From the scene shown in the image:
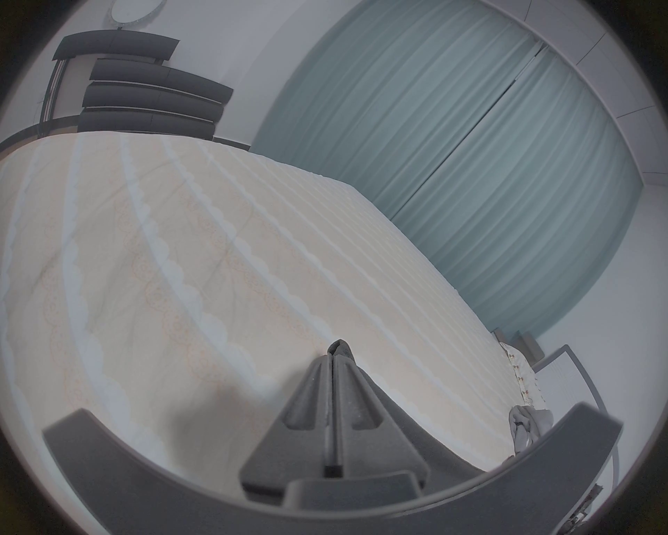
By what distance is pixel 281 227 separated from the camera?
24.5cm

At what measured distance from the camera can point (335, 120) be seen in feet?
4.02

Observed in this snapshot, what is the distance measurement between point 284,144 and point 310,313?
6.019 ft

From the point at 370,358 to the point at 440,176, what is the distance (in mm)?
1340

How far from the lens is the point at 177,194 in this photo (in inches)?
6.25

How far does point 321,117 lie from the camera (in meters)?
1.26

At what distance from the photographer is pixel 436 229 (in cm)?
117.6

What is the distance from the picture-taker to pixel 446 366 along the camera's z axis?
0.26 metres

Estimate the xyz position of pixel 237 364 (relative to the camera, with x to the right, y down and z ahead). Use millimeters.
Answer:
(-63, 63, 101)

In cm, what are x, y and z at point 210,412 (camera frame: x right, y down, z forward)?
(-6.9, 8.1, 7.1)

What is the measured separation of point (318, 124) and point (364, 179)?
2.149 feet

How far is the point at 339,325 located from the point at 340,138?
5.031ft

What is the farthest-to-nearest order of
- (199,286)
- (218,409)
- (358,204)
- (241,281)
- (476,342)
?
(358,204)
(476,342)
(241,281)
(199,286)
(218,409)

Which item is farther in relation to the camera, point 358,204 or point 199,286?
point 358,204

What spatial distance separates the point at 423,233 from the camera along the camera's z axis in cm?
122.5

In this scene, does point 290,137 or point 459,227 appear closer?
point 459,227

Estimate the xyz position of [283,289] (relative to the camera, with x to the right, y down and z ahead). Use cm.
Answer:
(-4.9, 2.1, 17.2)

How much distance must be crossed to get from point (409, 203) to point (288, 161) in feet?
3.73

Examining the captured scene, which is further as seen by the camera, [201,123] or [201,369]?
[201,123]

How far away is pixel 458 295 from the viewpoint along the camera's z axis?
89.6 centimetres

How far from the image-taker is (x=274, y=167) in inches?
17.12

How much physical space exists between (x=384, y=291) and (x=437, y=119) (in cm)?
139.5

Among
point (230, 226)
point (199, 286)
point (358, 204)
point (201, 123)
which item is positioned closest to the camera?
point (199, 286)
